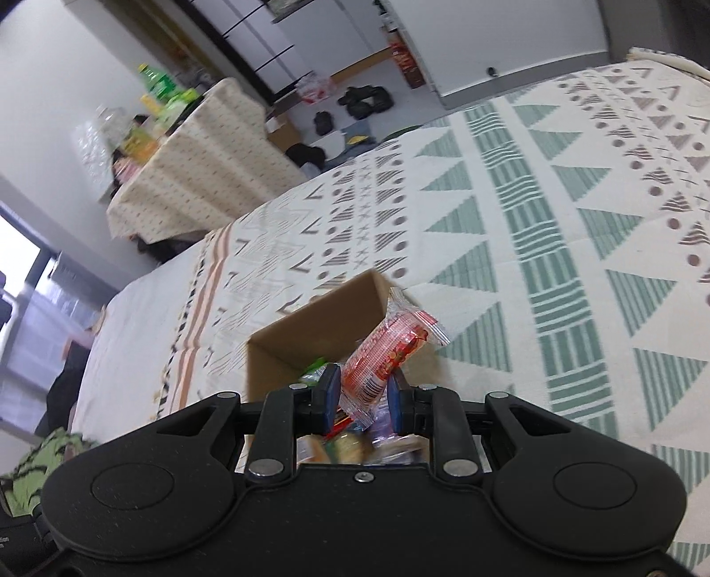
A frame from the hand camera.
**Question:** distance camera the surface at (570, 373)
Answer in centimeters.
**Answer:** 23 cm

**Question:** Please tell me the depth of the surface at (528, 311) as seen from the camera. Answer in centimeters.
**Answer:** 27 cm

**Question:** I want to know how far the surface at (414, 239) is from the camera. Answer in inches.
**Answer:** 16 in

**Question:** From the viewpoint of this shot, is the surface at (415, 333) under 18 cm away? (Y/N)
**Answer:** Y

